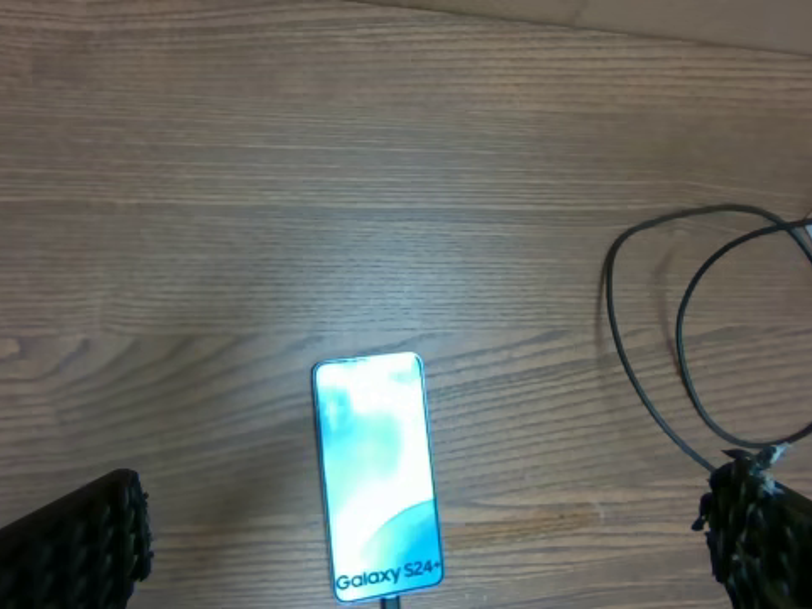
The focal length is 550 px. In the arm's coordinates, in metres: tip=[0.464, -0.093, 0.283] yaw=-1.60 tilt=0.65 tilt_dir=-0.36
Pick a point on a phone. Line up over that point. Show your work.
Phone: at (386, 560)
Spot straight below the gripper: (305, 417)
Error right in the picture ≈ 0.056 m
Error up in the picture ≈ -0.093 m
Picture right, in the arm's axes = (cos(yaw), sin(yaw)) = (cos(-1.60), sin(-1.60)) = (-0.029, -1.000)
Picture up, in the arm's axes = (-sin(yaw), cos(yaw)) = (1.000, -0.029)
Move = error right × picture right + error up × picture up = 0.056 × (-0.029, -1.000) + (-0.093) × (1.000, -0.029) = (-0.095, -0.053) m
Target = tip + move = (0.464, -0.093) + (-0.095, -0.053) = (0.369, -0.146) m
Length of the move = √((-0.095)² + (-0.053)²) = 0.109 m
Already lined up (within 0.02 m)? 0.109 ≥ 0.02, so no
